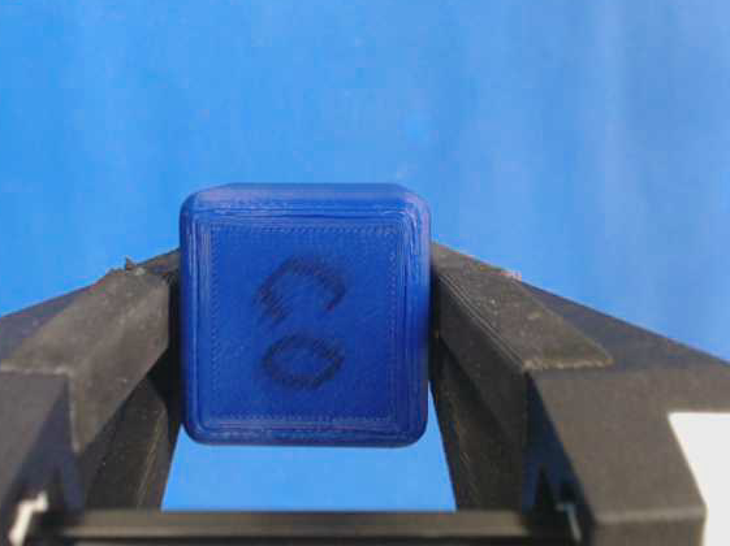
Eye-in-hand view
Q1. 50 mm: is the blue block near (305, 313) wider than that? Yes or no?
A1. no

Q2. i need the depth for the blue block near (305, 313)
Roughly is fine.
A2. 128 mm

